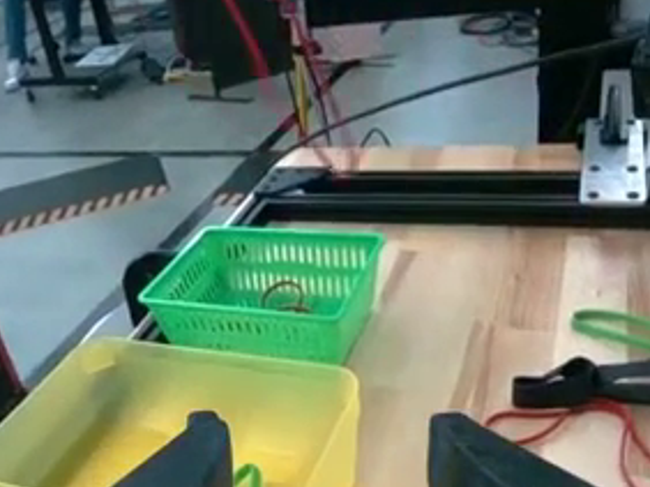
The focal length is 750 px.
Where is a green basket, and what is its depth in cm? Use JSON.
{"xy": [321, 273], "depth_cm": 57.2}
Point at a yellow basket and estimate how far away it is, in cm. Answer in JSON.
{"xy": [107, 409], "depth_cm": 48.3}
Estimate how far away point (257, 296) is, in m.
0.60
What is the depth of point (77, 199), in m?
3.10
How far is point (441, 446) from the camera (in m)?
0.10
